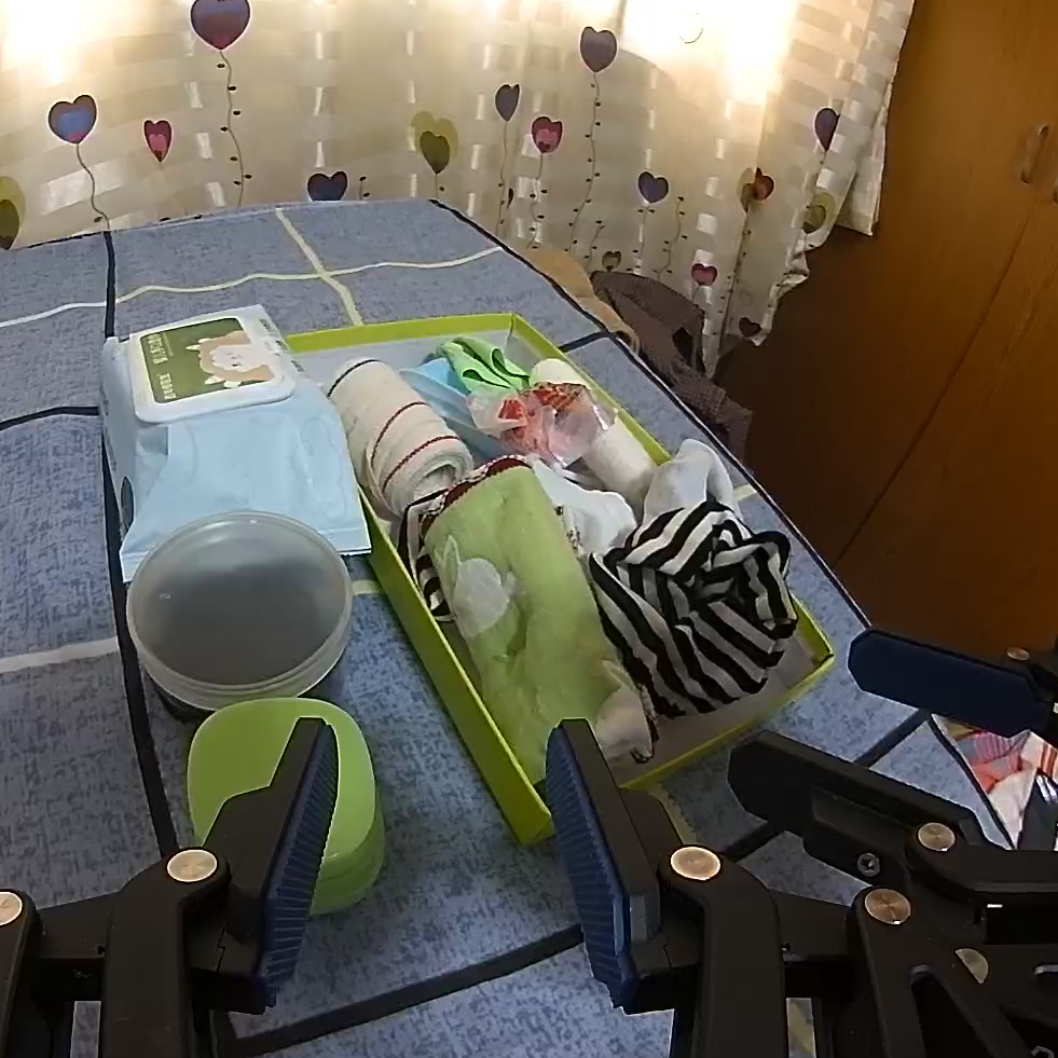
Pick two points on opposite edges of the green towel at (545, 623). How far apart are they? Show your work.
Physical span ~ 4.8 cm
Edge pixels: (470, 657), (594, 602)
Apparent span = sqrt((594 - 470)**2 + (657 - 602)**2) = 136 px
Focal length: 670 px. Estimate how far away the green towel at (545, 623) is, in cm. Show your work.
Distance = focal length * physical span / apparent span = 670 * 4.8 / 136 = 23.6 cm
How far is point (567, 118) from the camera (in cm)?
69.4
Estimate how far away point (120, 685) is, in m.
0.229
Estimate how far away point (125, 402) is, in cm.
24.8
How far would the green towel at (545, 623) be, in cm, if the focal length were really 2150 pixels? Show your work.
Distance = focal length * physical span / apparent span = 2150 * 4.8 / 136 = 75.9 cm
